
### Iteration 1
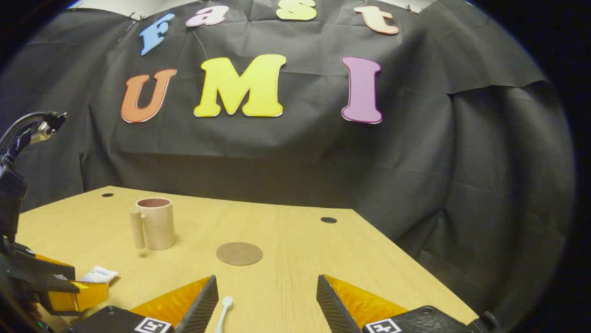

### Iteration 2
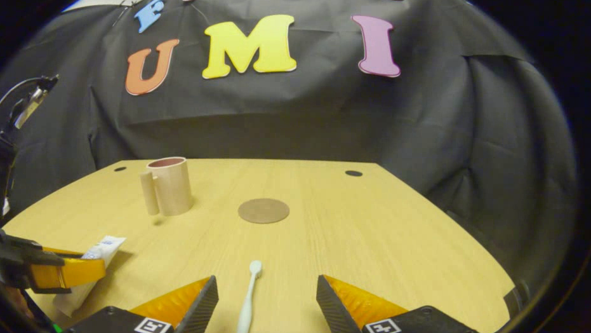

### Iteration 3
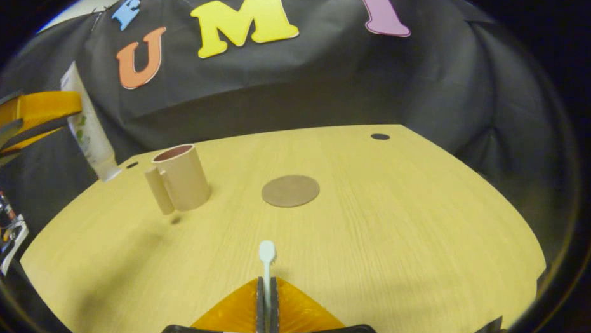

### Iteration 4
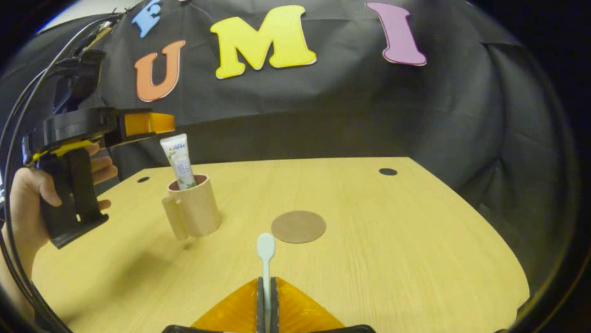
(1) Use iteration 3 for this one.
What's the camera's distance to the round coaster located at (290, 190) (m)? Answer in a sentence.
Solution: Looking through the camera, the round coaster located at (290, 190) is about 0.332 meters away.
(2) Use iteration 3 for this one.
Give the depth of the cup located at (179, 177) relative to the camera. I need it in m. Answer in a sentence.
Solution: From the lens, the cup located at (179, 177) is about 0.276 meters away.
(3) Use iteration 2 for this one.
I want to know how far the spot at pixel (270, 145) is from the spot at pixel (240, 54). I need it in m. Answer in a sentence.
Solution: In the real scene, the spot at pixel (270, 145) and the spot at pixel (240, 54) are separated by 0.425 meters, point to point.
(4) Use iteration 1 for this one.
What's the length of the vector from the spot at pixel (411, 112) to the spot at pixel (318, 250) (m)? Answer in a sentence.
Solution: distance from the spot at pixel (411, 112) to the spot at pixel (318, 250) is roughly 0.685 meters
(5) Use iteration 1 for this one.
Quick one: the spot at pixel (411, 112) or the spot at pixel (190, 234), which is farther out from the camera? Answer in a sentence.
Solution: Between the spot at pixel (190, 234) and the spot at pixel (411, 112), the greater distance from the camera belongs to the spot at pixel (411, 112).
